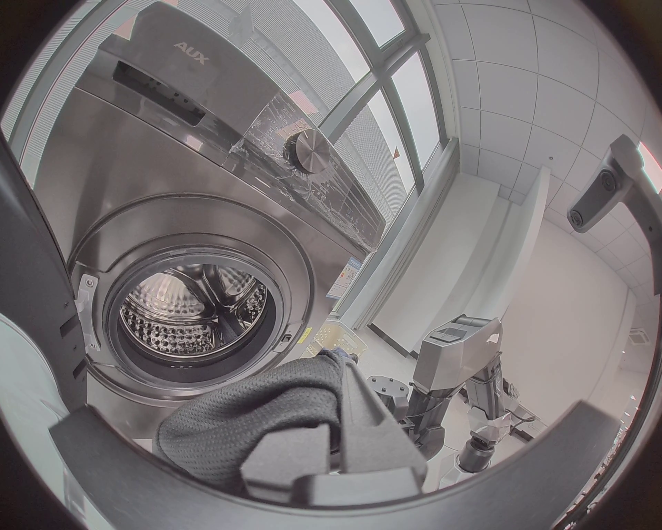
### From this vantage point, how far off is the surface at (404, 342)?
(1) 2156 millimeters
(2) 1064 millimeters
(1)

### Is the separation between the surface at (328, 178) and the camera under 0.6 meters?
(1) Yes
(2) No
(1)

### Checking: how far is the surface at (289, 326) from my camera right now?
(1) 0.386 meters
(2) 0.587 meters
(1)

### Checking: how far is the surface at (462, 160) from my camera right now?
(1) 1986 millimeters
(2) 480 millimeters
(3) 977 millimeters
(1)

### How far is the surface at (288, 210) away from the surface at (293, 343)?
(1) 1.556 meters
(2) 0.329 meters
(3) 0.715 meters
(2)

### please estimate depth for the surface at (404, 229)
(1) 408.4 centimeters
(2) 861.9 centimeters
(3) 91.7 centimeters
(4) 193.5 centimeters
(4)

